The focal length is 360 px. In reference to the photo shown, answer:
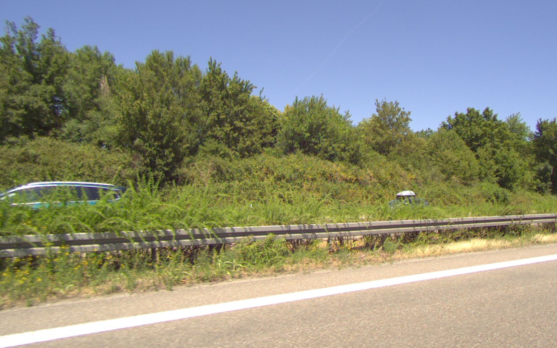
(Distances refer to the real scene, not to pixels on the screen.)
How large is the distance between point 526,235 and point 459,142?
146 ft

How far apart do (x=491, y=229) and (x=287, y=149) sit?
3031 centimetres

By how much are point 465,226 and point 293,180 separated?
953 inches

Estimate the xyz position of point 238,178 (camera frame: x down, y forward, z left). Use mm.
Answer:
(410, 32390, 3543)

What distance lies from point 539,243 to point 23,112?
3123cm

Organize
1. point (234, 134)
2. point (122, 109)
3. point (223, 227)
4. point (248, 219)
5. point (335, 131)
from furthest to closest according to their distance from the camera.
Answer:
point (335, 131) > point (234, 134) > point (122, 109) > point (248, 219) > point (223, 227)

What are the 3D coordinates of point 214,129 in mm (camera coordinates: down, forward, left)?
(-3909, 33666, 5863)

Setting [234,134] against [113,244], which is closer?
[113,244]

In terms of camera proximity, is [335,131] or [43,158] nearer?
[43,158]

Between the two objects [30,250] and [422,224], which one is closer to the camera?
[30,250]

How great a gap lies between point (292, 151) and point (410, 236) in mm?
29670

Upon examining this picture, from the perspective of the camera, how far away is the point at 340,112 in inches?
1846

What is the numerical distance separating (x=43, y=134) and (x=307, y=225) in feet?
84.8

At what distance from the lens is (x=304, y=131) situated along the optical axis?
1544 inches

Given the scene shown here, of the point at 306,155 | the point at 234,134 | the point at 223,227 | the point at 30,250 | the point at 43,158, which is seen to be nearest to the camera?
the point at 30,250

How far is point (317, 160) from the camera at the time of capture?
3839 centimetres

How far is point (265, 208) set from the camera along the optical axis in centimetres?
774

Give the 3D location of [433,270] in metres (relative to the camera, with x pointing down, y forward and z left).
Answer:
(1.67, 6.44, -2.79)

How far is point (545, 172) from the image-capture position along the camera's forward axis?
182 feet

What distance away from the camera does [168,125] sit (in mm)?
29123

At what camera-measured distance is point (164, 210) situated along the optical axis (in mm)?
6426

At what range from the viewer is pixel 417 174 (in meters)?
42.9

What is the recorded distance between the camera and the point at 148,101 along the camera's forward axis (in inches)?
1146
